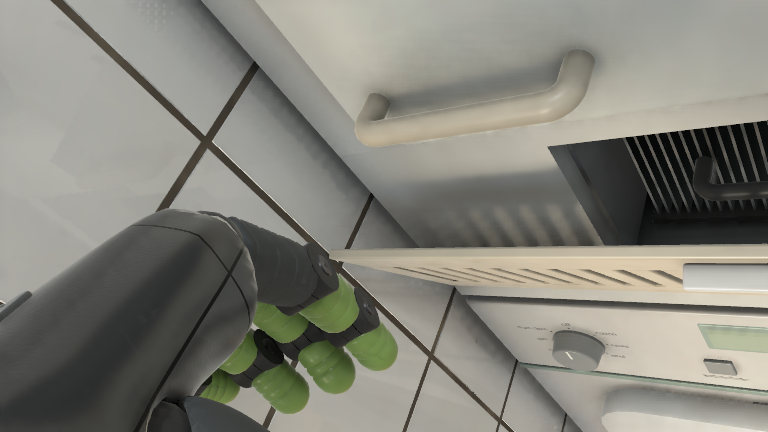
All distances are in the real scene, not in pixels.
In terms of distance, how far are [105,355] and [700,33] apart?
293mm

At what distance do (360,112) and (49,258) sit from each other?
0.664 ft

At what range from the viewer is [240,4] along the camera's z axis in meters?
0.431

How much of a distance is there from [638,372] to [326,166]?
0.385 metres

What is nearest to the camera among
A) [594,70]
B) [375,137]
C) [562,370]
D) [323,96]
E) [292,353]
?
[292,353]

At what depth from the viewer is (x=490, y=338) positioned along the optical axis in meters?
0.746

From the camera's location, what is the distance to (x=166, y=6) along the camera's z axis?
44.0 centimetres

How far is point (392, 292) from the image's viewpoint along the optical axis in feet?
2.012

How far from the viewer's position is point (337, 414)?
1.804ft

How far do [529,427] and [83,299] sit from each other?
786mm

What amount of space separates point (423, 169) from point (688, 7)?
0.253 meters

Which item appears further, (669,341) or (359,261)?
(669,341)

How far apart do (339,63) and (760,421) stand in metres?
0.526

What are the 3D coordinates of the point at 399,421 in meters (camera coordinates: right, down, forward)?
(0.015, 0.194, 0.613)

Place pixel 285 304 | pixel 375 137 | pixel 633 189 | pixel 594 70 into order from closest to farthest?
pixel 285 304 < pixel 594 70 < pixel 375 137 < pixel 633 189

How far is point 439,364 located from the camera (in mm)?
667

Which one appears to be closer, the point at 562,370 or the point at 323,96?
the point at 323,96

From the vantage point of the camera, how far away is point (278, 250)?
160mm

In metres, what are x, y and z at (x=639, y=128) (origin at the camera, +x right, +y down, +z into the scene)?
(0.154, -0.053, 0.392)

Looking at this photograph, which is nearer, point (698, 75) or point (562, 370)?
point (698, 75)

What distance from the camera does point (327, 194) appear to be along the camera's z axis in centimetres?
55.2

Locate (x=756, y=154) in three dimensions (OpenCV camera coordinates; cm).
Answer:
(26.9, -4.4, 46.9)

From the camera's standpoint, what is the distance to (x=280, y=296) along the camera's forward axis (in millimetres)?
166
